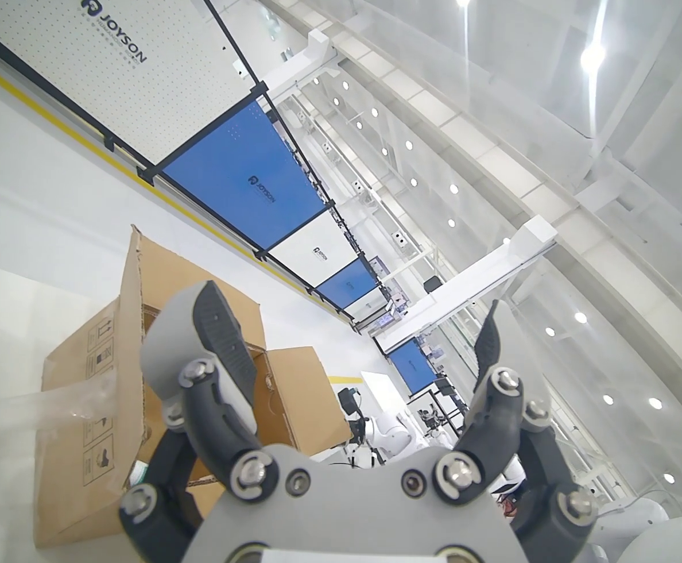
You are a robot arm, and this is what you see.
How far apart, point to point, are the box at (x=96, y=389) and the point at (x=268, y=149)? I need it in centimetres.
About 263 cm apart.
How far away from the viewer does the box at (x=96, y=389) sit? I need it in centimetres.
Roughly 27 cm.
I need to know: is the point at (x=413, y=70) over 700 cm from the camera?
yes
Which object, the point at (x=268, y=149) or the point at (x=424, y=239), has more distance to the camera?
The point at (x=424, y=239) is more distant.
